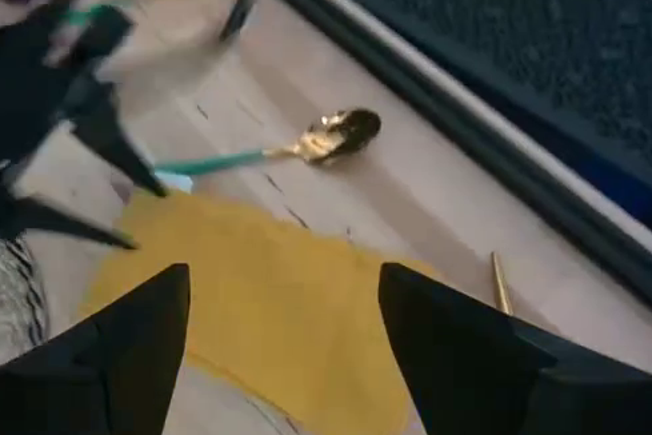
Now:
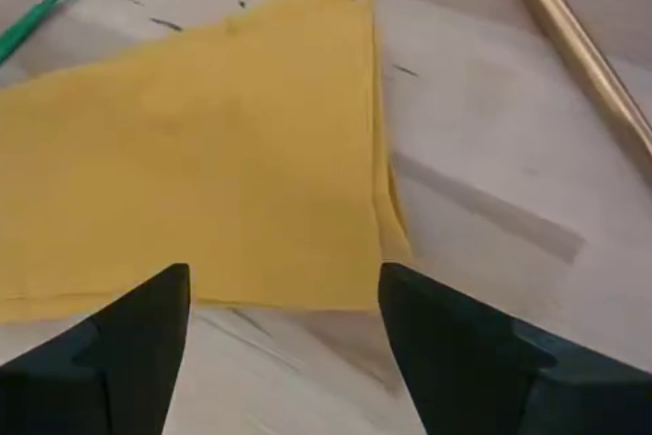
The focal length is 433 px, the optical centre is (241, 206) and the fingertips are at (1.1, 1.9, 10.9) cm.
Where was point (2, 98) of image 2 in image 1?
[193, 203]
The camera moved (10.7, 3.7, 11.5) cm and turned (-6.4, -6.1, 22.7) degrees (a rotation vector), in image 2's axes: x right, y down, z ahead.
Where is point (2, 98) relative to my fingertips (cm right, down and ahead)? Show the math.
In image 1: (193, 203)
Lens distortion: small
Without the rotation = (193, 203) rotated by (6.4, 6.1, -22.7) degrees = (231, 166)
Parallax in x = 231 - 2 = 229 px
Pixels from centre = 231 - 241 = -10 px
Depth = (focal length * move right - pixels from centre * move ahead) / parallax = (433 * 10.7 - (-10) * 11.5) / 229 = (4633.1 - (-115)) / 229 = 4748.1 / 229 = 20.7 cm
Right of the camera: about -11.6 cm
Down from the camera: about -5.2 cm
From the fingertips = (right, down, depth) - fingertips = (-11.6, -5.2, 20.7) - (1.1, 1.9, 10.9) = (-12.7, -7.1, 9.8) cm
Between the fingers? no
